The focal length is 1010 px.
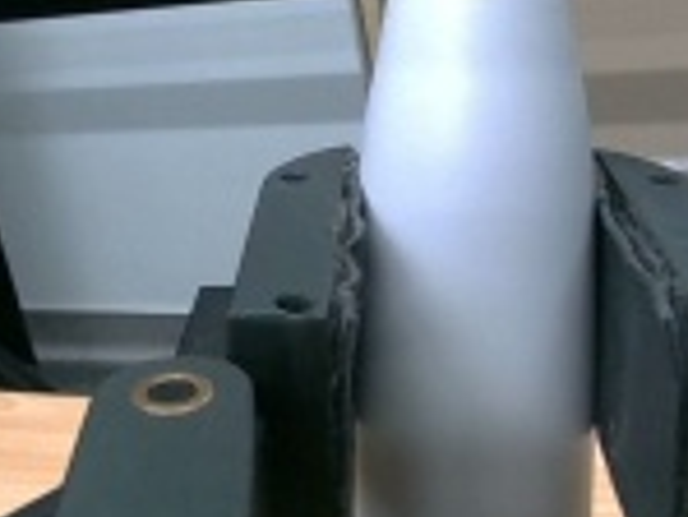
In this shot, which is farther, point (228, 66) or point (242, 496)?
point (228, 66)

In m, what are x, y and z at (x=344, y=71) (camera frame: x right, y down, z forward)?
(0.001, -0.264, 1.397)

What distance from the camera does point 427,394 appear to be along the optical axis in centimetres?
9.4

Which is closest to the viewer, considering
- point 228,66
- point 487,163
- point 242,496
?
point 242,496

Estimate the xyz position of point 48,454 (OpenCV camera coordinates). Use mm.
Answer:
(-149, 98, 524)

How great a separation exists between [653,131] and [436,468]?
1322 millimetres

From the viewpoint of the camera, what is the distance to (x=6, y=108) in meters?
1.648

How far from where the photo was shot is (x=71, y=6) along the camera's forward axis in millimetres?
1165

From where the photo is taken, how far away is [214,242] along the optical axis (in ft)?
5.340

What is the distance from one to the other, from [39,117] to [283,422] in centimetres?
165.1

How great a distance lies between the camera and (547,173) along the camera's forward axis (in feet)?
0.305

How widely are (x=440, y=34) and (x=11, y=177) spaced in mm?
1725

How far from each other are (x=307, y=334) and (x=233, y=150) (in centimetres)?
147.6

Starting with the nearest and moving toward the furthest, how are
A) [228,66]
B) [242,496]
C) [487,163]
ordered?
[242,496], [487,163], [228,66]

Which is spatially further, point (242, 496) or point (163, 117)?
point (163, 117)

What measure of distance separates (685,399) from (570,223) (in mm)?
25

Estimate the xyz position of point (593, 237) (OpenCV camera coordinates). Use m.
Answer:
(0.025, -0.002, 0.099)

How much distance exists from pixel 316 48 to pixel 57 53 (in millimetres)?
440

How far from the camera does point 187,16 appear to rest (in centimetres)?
145.1

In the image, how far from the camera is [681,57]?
49.89 inches

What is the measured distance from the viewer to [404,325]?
0.094m

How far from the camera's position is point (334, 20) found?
136.7cm
